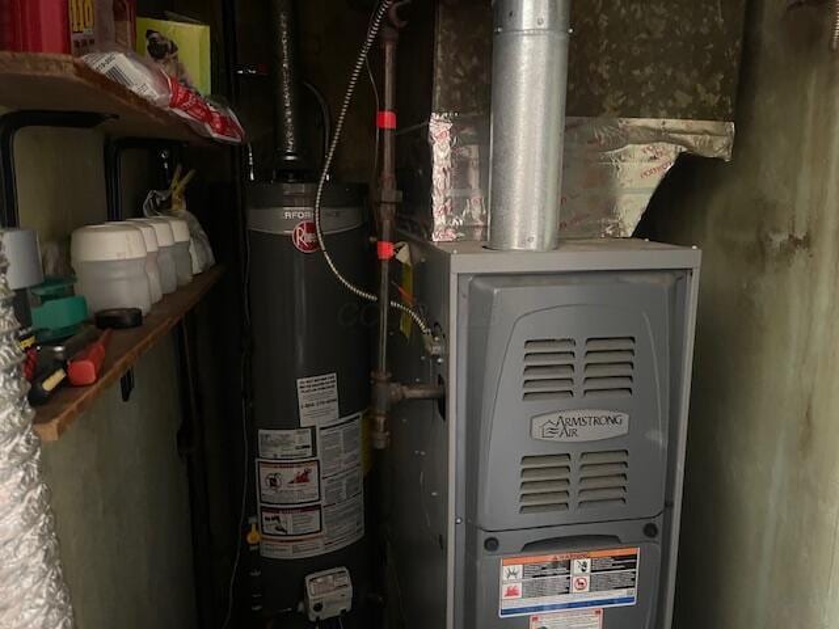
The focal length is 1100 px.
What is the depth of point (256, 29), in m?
2.424
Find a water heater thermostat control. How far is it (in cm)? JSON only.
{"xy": [328, 594], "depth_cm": 232.4}
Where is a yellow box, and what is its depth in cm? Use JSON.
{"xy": [177, 49], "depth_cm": 183.0}
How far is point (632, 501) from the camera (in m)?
1.784
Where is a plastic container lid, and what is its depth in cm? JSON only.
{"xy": [108, 243], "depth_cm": 156.4}
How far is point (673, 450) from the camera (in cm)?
178.3
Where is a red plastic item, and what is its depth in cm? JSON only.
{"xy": [88, 362], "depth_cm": 133.3}
